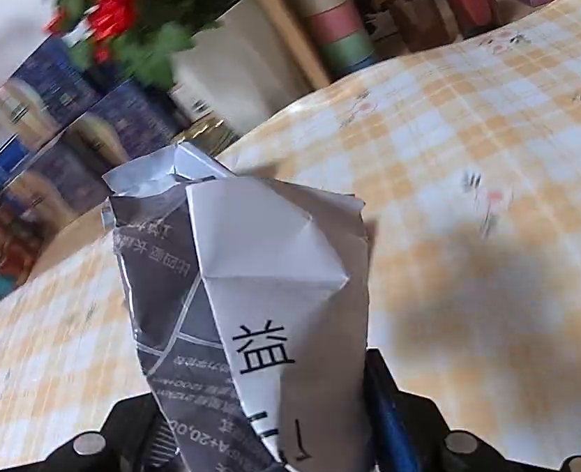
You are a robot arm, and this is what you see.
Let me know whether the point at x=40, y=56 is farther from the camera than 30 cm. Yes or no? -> yes
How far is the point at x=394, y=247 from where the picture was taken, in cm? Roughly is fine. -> 31
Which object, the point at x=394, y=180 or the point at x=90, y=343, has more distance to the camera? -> point at x=90, y=343
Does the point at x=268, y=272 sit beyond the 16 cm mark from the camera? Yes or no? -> no
